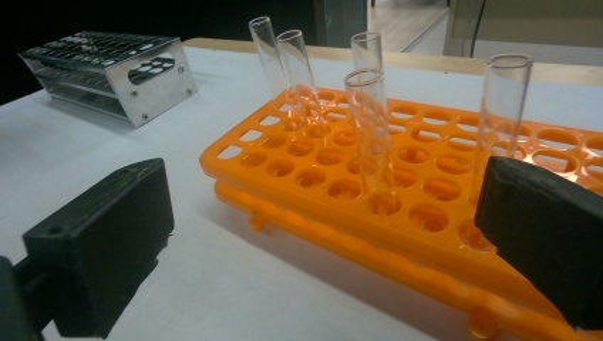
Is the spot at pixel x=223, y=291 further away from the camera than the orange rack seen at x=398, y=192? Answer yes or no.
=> yes
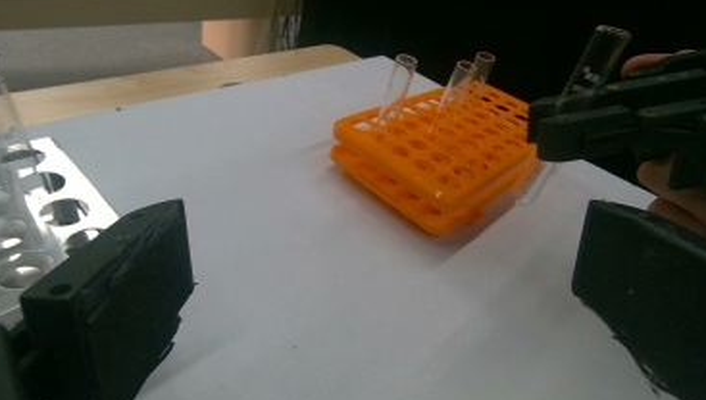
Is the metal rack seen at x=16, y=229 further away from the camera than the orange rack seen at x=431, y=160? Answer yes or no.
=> no
